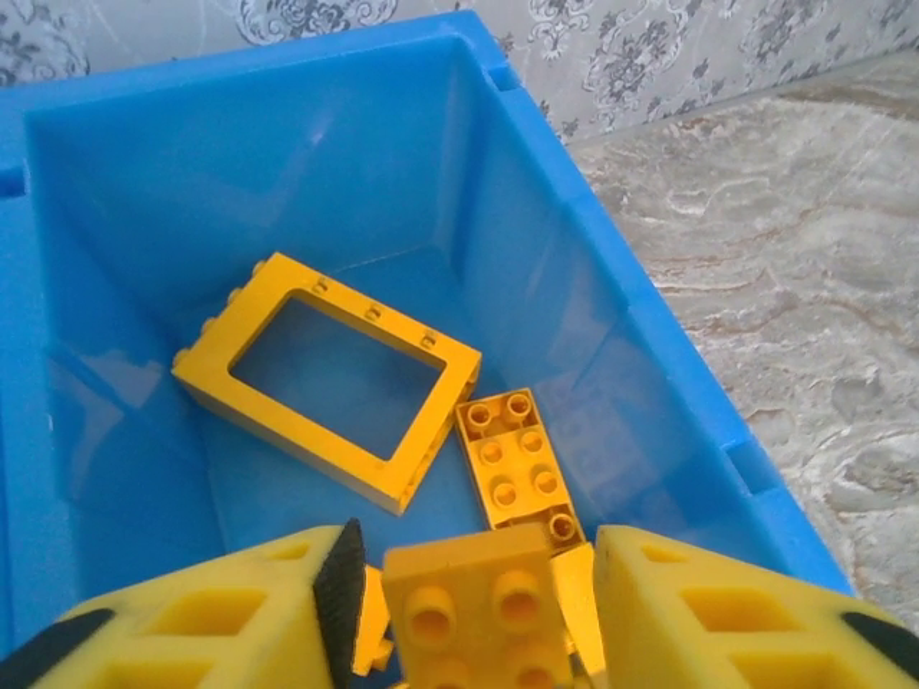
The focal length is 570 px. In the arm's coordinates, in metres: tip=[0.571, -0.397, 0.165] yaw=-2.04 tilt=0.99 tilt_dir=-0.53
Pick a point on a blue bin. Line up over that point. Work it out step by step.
Blue bin: at (388, 157)
Going straight down, the gripper lands at: (474, 557)
Gap right in the image: about -0.029 m
Gap up in the image: about 0.158 m
Image right, in the arm's axes = (cos(yaw), sin(yaw)) = (cos(-2.04), sin(-2.04)) = (-0.452, -0.892)
Image up, in the arm's axes = (-sin(yaw), cos(yaw)) = (0.892, -0.452)
Move = gap right * image right + gap up * image up = -0.029 * (-0.452, -0.892) + 0.158 * (0.892, -0.452) = (0.154, -0.046) m
Target = tip + move = (0.571, -0.397) + (0.154, -0.046) = (0.725, -0.443) m
Length of the move = sqrt(0.154^2 + (-0.046)^2) = 0.161 m
Lined up before moving (within 0.02 m)? 0.161 >= 0.02, so no
